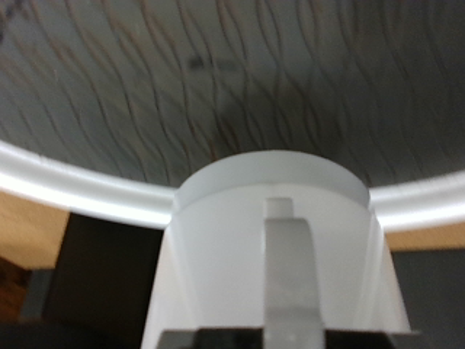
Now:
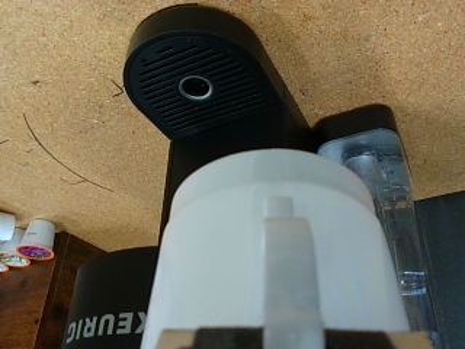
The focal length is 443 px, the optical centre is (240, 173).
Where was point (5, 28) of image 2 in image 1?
out of view
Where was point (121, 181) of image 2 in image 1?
[28, 217]
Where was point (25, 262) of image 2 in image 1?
out of view
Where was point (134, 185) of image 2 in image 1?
[39, 222]
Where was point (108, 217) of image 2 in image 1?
[12, 239]
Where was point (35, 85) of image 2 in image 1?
out of view
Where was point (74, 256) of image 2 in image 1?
out of view
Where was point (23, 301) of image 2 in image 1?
out of view
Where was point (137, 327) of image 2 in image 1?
out of view
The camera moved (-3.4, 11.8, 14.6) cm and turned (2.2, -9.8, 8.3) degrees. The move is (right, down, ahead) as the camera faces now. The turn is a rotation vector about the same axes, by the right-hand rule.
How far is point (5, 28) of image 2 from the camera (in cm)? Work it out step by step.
In image 1: out of view, so can't triangulate
Depth by eye: about 35.8 cm
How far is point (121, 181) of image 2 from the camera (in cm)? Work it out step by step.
In image 1: (28, 217)
Lens distortion: small
Corrected for the turn = (28, 217) rotated by (-2.2, 9.8, -8.3) degrees = (123, 254)
Disparity in y = 254 - 181 = 73 px
Pixels from centre = 254 - 173 = 81 px
Depth = (focal length * move down - pixels from centre * move ahead) / disparity = (443 * 11.8 - 81 * 14.6) / 73 = (5227.4 - 1182.6) / 73 = 4044.8 / 73 = 55.4 cm
